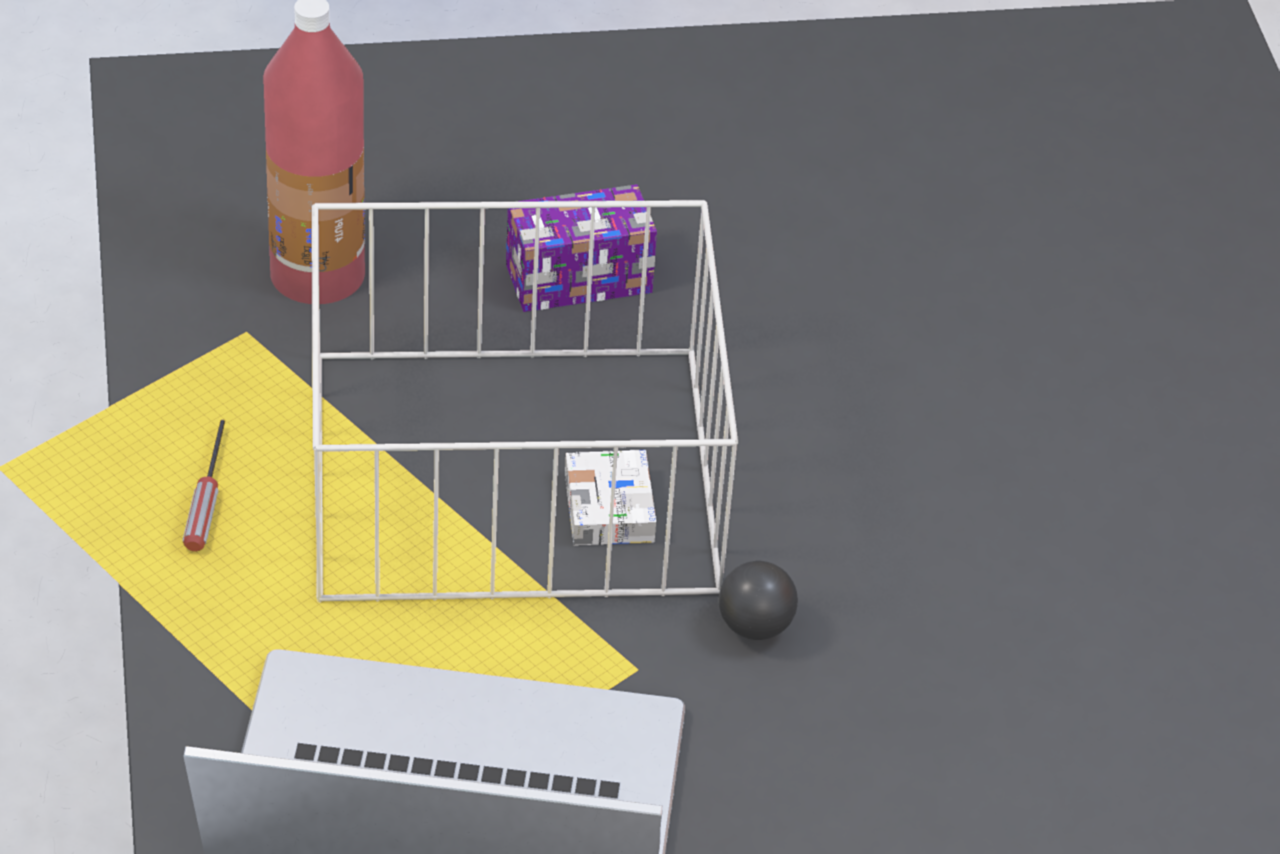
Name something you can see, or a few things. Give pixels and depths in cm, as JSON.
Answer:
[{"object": "ball", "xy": [758, 600], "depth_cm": 278.9}, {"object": "laptop", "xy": [438, 744], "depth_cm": 272.1}]

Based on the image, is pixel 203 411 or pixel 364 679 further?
pixel 203 411

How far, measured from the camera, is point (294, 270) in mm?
3077

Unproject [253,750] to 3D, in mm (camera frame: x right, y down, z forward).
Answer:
(-312, 261, 2706)

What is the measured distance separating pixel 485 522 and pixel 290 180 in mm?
362

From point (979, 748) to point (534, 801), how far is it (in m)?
0.490

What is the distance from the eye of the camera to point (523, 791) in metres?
2.426

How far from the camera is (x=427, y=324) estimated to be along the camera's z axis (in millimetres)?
3028

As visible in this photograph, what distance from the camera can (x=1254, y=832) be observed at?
106.91 inches

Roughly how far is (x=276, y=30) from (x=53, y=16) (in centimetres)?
29.4

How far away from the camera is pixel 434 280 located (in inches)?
123.36

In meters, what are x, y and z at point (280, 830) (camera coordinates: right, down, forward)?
(-0.271, 0.304, 2.527)

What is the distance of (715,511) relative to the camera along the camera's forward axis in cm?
294.0

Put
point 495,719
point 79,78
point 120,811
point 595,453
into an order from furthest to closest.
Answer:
point 79,78
point 120,811
point 595,453
point 495,719

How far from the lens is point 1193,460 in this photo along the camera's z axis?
9.895 ft

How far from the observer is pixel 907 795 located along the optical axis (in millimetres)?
2724

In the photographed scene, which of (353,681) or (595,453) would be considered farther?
(595,453)

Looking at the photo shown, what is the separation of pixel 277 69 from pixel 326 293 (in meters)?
0.244
